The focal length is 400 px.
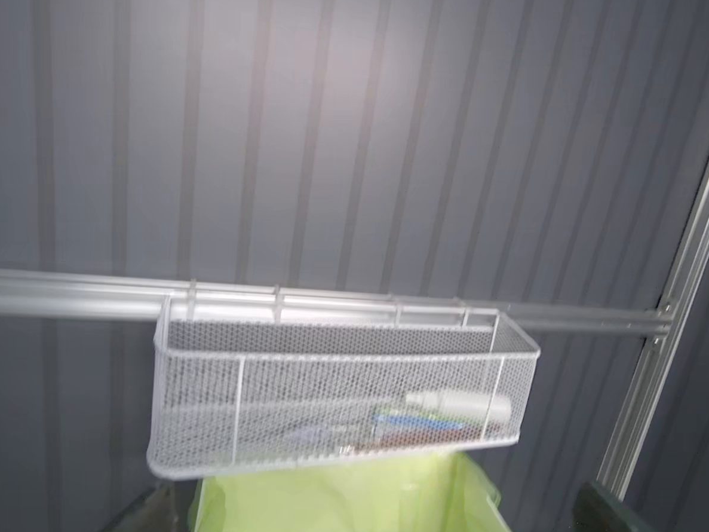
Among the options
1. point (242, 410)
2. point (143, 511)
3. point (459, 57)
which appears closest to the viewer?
point (143, 511)

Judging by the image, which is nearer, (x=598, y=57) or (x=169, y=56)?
(x=169, y=56)

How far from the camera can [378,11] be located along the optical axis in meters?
0.406

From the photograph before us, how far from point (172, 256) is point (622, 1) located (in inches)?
23.44

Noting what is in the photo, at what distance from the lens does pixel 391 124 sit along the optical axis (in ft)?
1.447

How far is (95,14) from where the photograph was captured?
344 millimetres

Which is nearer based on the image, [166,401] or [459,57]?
[166,401]

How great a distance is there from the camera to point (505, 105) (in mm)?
477

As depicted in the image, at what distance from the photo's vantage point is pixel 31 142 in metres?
0.355

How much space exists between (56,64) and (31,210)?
0.385ft

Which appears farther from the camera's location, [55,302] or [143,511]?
[55,302]

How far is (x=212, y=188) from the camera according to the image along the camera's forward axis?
405 mm

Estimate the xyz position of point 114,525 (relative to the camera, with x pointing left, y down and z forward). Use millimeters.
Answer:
(46, 47, 78)

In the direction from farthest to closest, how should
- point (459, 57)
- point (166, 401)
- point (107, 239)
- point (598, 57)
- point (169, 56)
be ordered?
point (598, 57) → point (459, 57) → point (107, 239) → point (169, 56) → point (166, 401)

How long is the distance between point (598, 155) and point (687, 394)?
0.421 meters

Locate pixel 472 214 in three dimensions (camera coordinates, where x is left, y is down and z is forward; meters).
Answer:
(-0.151, -0.060, 0.505)

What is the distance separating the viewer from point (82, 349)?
16.13 inches

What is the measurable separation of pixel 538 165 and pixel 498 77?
12.0 cm

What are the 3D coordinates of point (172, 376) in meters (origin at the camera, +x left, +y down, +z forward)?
(0.140, 0.080, 0.317)

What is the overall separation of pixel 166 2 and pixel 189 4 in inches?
0.72

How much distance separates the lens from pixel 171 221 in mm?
402

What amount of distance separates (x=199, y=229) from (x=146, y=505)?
1.162ft

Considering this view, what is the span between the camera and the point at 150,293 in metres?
0.396
